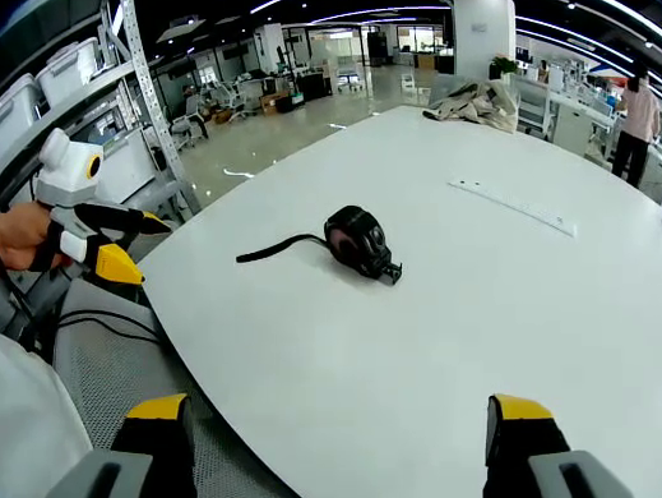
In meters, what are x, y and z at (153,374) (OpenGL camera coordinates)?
(-0.251, -0.167, -0.287)

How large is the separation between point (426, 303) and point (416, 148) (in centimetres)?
50.4

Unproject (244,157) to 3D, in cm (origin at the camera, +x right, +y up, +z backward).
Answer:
(-99.0, 105.6, -286.6)

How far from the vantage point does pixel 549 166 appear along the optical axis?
569 millimetres

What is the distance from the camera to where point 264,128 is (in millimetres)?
3655

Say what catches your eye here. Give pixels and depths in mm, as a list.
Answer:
- tape measure (356,240): 336 mm

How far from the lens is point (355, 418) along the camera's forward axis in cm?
23.6

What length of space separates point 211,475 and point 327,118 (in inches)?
153.46

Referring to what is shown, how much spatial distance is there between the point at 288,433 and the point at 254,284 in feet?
0.748

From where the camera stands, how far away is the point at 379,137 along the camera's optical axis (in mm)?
773

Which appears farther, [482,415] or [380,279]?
[380,279]

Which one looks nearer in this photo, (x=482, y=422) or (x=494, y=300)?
(x=482, y=422)

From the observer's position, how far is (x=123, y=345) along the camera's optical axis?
27.9cm

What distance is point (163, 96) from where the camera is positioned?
4.307m

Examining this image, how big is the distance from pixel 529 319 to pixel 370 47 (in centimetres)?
693.5

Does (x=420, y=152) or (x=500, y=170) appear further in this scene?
(x=420, y=152)

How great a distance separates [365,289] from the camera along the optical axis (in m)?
0.359

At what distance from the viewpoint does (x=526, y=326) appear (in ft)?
0.887
